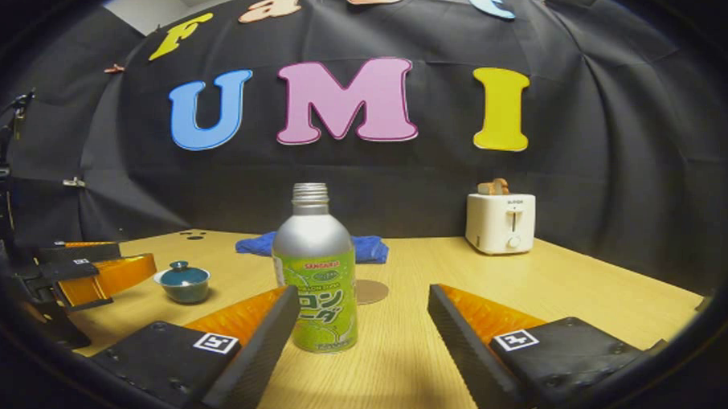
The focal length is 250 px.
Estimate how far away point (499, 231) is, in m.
0.466
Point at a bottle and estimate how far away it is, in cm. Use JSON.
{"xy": [316, 274], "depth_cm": 17.4}
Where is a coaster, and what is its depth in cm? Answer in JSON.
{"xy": [372, 292], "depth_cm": 35.6}
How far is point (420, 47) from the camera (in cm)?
58.5
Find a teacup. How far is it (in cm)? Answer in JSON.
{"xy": [184, 282], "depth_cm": 25.9}
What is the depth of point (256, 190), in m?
0.688
